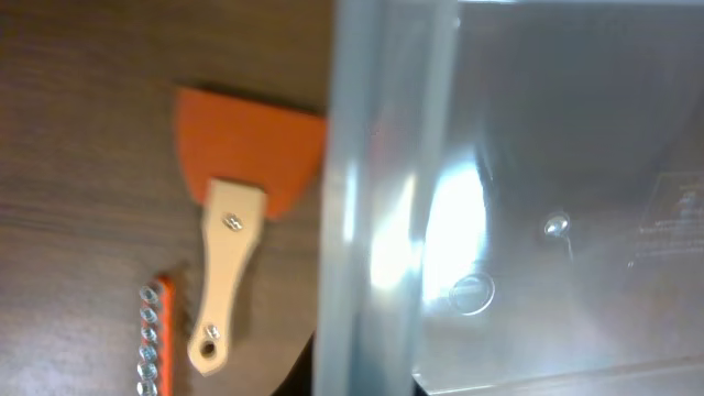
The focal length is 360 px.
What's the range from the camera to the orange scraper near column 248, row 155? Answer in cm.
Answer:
~23.2 cm
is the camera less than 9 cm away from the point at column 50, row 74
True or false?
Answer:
false
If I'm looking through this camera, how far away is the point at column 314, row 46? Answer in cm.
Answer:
~24.4 cm
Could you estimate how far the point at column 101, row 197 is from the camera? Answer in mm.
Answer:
~240 mm
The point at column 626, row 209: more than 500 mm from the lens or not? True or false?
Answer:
false
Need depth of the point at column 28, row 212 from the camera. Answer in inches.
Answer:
~9.3 in
